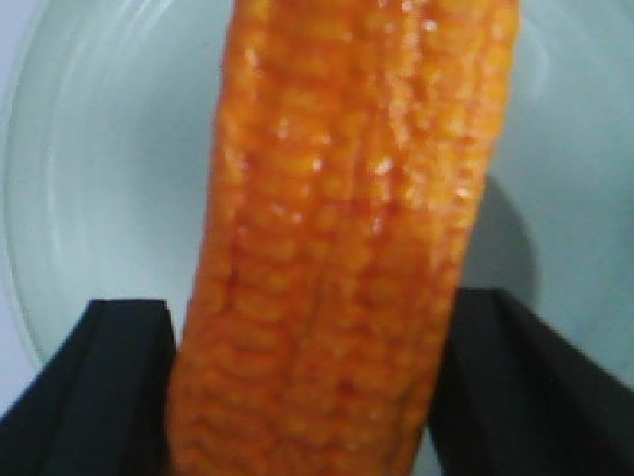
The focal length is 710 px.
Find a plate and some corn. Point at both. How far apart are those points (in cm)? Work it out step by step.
Plate: at (613, 222), depth ≈ 17.2 cm
Corn: at (376, 19), depth ≈ 8.8 cm
Difference across the image ≈ 7.6 cm
Depth difference = 17.2 − 8.8 = 8.4 cm
Total distance = √(difference across the image² + depth difference²) = √(7.6² + 8.4²) = 11.3 cm
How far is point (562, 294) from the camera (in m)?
0.175
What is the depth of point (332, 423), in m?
0.093
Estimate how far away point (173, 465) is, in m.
0.099
